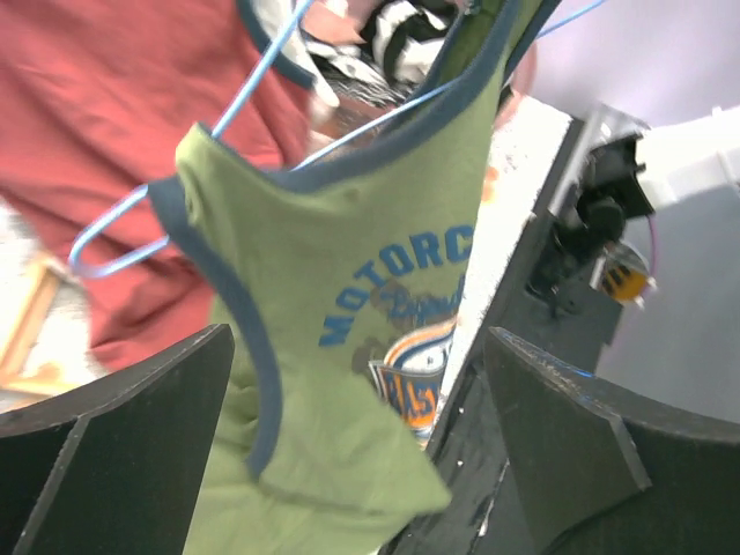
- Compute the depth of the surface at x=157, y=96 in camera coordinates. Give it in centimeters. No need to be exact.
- approx. 41 cm
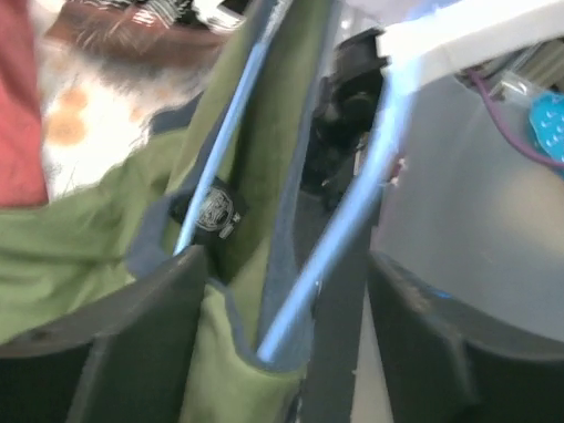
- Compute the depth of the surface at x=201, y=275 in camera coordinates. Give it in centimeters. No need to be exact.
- approx. 13 cm
